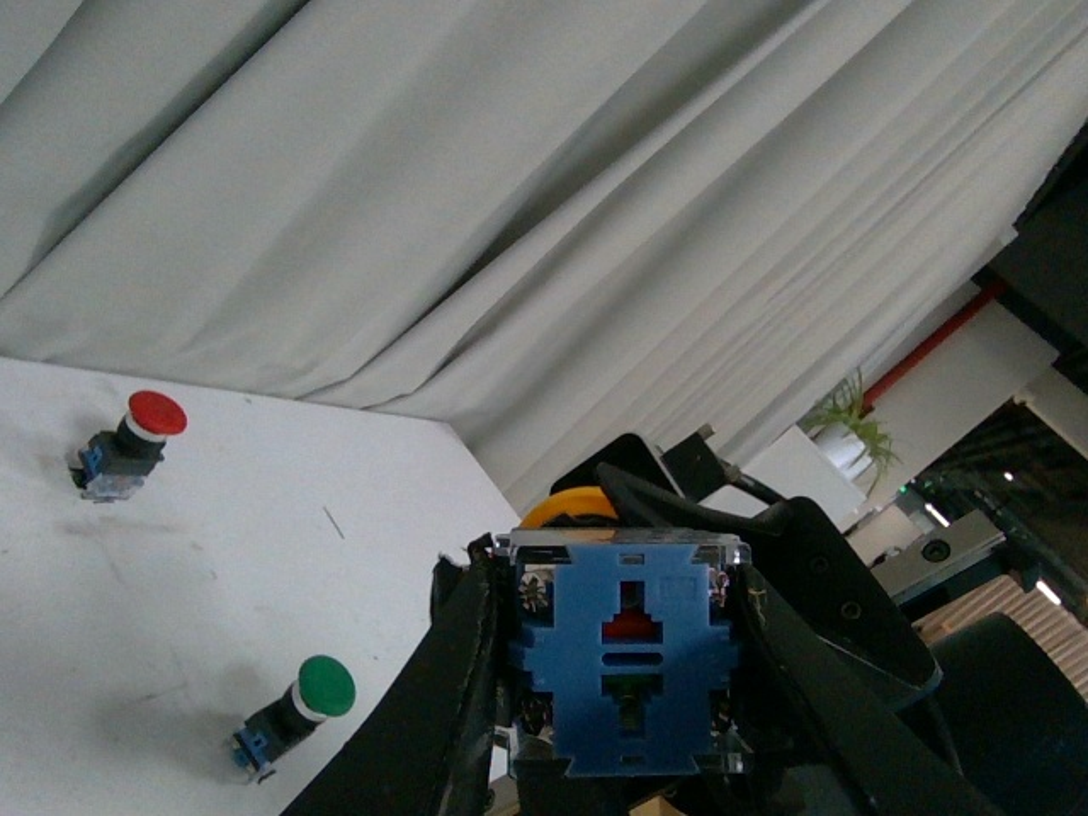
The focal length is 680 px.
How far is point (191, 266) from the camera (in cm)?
48.3
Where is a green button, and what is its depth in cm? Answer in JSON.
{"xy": [327, 687], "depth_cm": 38.1}
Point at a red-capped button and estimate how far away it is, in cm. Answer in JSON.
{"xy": [153, 408], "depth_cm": 44.4}
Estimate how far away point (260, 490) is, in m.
0.588
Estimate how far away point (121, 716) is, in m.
0.364
